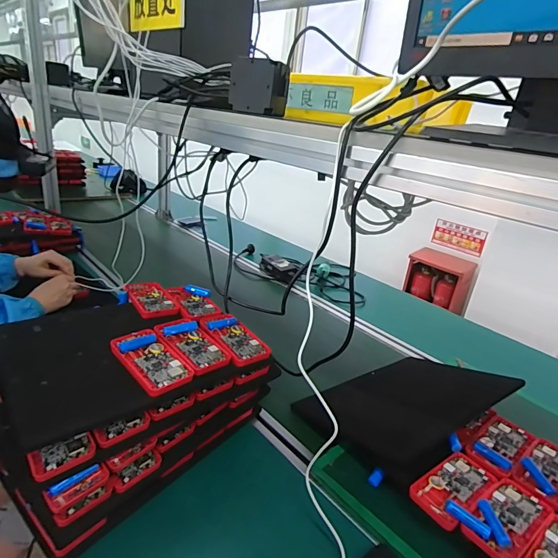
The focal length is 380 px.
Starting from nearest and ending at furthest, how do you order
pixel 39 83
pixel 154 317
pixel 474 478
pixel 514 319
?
pixel 474 478, pixel 154 317, pixel 39 83, pixel 514 319

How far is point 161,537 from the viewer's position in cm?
48.2

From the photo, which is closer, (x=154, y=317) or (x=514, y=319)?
(x=154, y=317)

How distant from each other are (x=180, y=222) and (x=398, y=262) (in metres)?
1.314

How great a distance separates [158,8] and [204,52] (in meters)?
0.246

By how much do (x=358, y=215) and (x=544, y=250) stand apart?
1.472 metres

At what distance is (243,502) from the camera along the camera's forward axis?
538mm

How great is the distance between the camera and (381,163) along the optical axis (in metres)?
0.425

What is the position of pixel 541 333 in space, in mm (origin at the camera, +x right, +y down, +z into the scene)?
(1255, 260, 1828)

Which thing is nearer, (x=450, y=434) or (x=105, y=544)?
(x=105, y=544)

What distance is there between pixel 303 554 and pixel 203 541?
0.128 m

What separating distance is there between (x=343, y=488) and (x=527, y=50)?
0.574m

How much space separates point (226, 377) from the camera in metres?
0.550

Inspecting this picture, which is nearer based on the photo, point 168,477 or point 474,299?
point 168,477

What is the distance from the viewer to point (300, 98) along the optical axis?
0.734 m

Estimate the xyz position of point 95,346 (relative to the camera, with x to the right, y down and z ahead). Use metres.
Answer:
(-0.252, 0.093, 0.526)

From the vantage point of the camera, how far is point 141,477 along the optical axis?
1.558ft

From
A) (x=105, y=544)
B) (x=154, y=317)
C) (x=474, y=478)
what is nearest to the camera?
(x=105, y=544)

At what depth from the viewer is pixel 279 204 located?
142.3 cm

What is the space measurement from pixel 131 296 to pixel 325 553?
19.26 inches

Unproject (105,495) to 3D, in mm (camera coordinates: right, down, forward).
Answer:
(-204, 255, 449)

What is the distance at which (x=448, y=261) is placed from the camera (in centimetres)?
228.5

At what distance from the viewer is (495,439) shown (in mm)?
594
